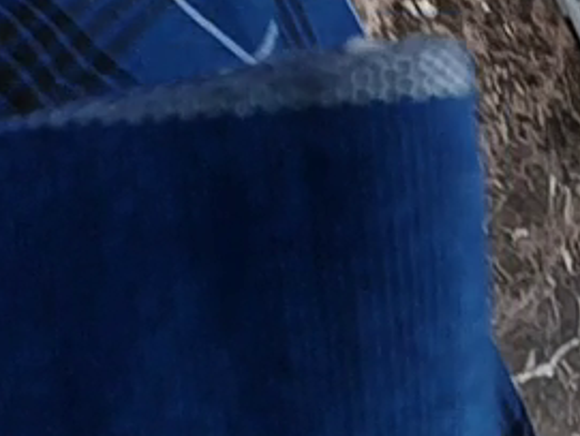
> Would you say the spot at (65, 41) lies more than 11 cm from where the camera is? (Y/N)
Y.
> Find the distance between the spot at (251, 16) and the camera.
It's 25.9 cm away.
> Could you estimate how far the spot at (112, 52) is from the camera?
I'd say 21.9 cm.
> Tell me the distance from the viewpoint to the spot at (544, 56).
44.4 cm or so.
